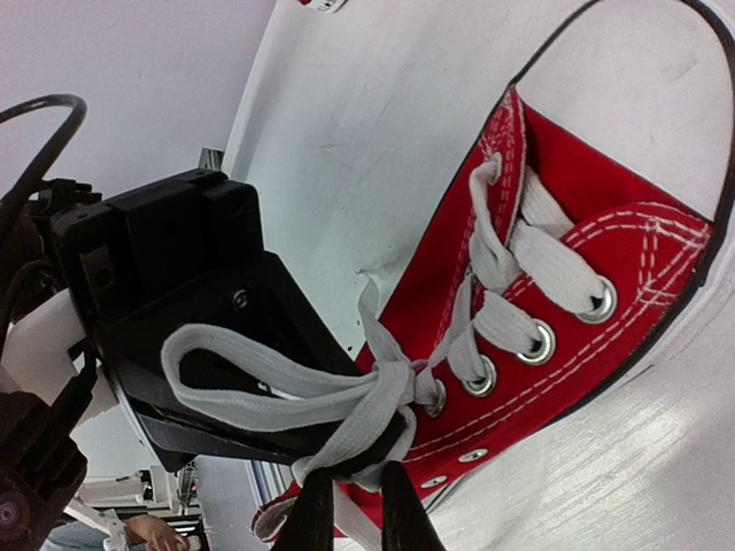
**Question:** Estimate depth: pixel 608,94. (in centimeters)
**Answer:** 6.6 cm

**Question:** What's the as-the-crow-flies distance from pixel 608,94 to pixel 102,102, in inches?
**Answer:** 25.6 in

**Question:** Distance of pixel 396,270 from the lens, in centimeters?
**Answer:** 20.1 cm

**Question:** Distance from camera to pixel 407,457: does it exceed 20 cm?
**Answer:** No

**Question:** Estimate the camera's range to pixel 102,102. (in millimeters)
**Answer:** 479 mm

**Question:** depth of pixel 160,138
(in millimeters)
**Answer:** 559 mm

